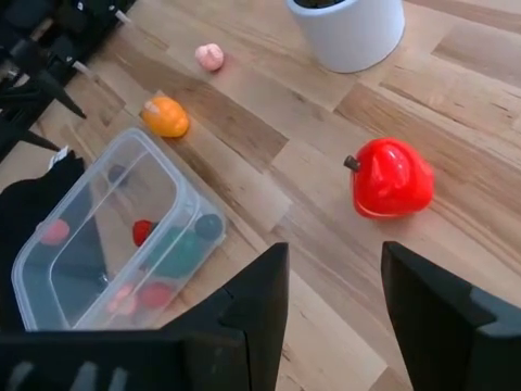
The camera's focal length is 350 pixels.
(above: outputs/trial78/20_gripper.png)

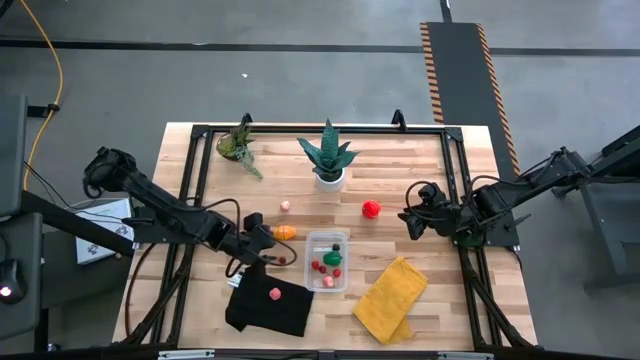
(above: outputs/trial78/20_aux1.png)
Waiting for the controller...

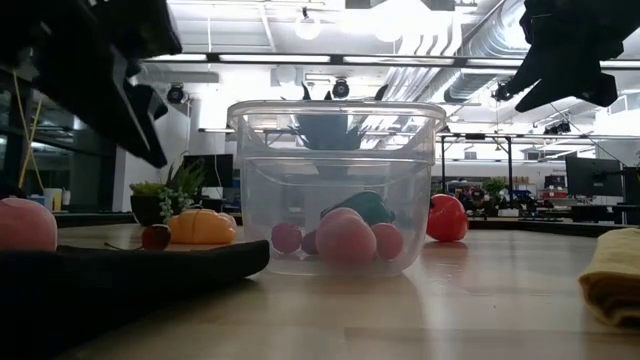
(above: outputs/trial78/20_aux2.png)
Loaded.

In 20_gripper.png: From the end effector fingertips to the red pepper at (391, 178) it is 0.137 metres.
